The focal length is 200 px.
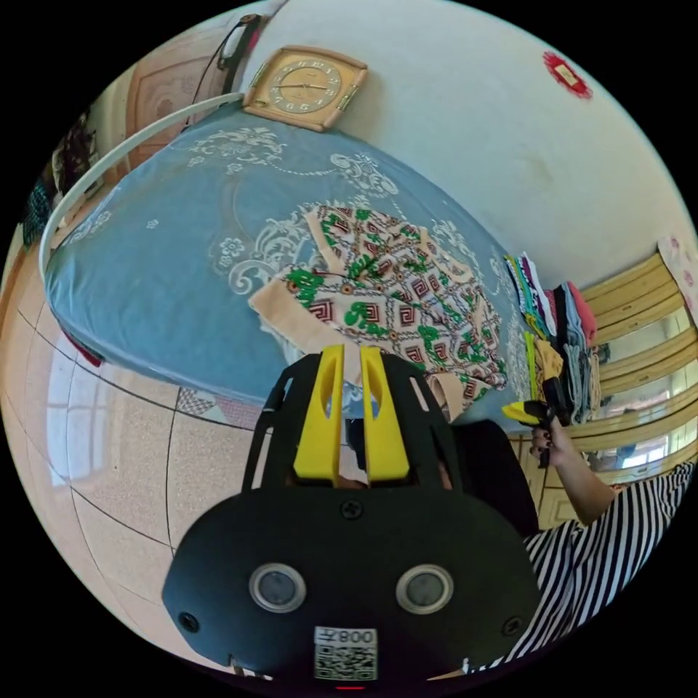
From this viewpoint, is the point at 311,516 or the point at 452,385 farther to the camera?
the point at 452,385

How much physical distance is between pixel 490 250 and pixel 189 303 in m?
1.132

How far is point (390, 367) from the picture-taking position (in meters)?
0.104

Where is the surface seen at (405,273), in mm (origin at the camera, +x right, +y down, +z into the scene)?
(116, -175, 410)

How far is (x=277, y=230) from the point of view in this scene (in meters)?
0.308

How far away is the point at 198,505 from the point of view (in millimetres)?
515

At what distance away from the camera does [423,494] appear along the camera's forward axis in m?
0.049

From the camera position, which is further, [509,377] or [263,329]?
[509,377]

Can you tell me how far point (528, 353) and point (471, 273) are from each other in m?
0.445

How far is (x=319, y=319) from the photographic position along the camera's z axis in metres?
0.290

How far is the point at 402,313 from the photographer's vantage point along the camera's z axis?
14.69 inches

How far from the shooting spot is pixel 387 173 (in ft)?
1.785

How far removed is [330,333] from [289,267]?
0.122 m

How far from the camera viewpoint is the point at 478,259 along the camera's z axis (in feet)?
2.170

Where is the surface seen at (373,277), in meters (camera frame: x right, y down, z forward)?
(0.042, -0.149, 0.374)

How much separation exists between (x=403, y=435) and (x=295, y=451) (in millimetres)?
40

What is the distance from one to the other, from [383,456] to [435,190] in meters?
1.033

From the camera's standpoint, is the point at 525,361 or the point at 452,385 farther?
the point at 525,361

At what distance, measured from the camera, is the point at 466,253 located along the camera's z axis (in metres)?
0.617

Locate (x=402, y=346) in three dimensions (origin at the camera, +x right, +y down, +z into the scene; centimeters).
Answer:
(8.8, -1.6, 34.6)

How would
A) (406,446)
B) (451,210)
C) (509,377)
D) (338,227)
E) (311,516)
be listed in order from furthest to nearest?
1. (451,210)
2. (509,377)
3. (338,227)
4. (406,446)
5. (311,516)

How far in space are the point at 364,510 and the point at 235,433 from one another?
79.3 centimetres

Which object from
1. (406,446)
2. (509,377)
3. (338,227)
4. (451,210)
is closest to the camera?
(406,446)
